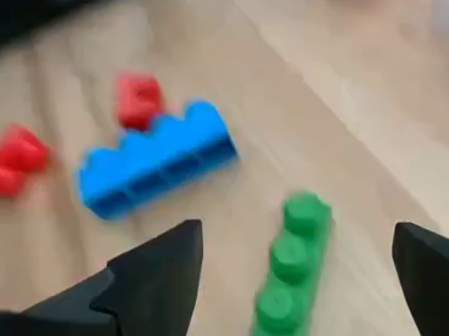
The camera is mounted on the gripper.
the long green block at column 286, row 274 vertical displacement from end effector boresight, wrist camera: 3.7 in down
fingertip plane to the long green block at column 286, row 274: 4.4 in
